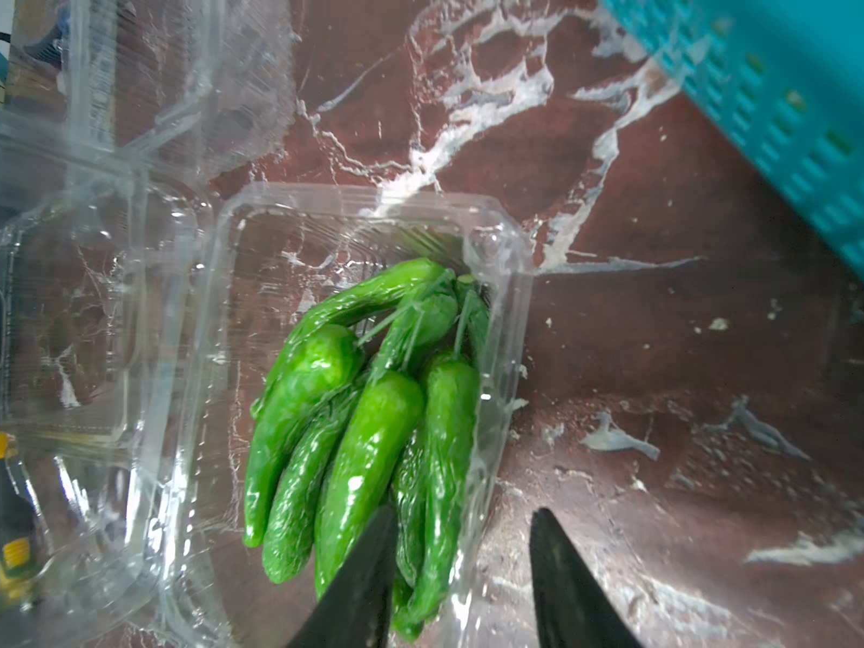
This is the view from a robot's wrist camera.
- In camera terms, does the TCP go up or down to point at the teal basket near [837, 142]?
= up
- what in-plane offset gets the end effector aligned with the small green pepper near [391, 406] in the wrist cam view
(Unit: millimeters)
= left by 25, up by 6
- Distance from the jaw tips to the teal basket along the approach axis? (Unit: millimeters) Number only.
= 14
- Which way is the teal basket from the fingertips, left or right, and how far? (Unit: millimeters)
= right by 71
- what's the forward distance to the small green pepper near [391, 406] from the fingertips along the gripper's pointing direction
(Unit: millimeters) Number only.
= 38
